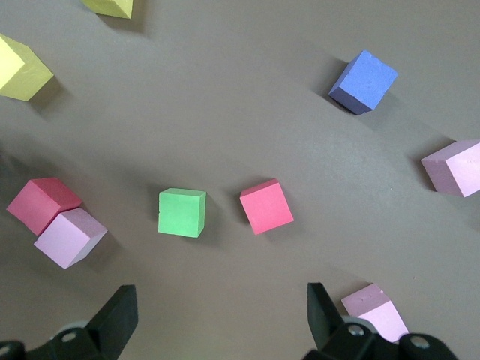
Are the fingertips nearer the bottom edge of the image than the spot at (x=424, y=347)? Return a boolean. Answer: False.
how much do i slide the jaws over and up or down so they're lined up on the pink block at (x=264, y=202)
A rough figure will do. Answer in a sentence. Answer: Translate 5 centimeters to the right and 0 centimeters up.
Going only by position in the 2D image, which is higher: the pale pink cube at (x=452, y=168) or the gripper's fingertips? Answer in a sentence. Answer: In the 2D image, the pale pink cube at (x=452, y=168) appears higher than the gripper's fingertips.
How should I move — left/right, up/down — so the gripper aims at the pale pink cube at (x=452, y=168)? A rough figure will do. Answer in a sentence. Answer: Adjust 30 centimeters to the right and 5 centimeters up.
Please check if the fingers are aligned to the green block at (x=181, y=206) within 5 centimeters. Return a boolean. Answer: false
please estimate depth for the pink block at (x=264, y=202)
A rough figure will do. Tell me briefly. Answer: Estimated at 41 centimeters.
